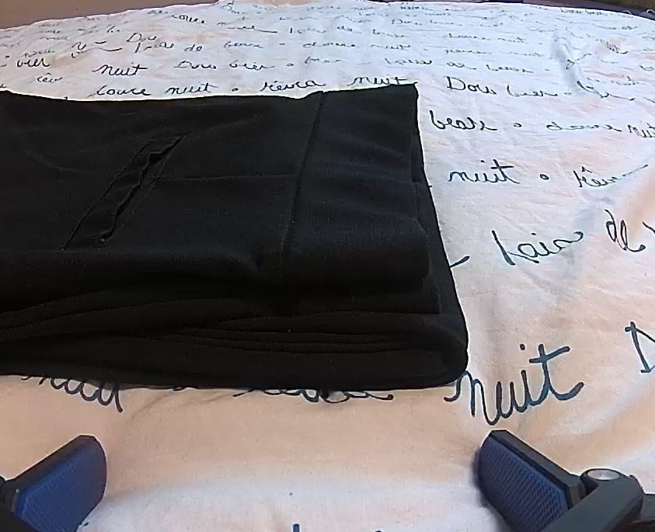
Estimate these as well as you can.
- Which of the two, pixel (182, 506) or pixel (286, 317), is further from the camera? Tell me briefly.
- My answer is pixel (286, 317).
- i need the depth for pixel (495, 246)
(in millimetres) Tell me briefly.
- It's about 209 mm away.
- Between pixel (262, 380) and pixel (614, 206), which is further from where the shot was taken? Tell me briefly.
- Pixel (614, 206) is further.
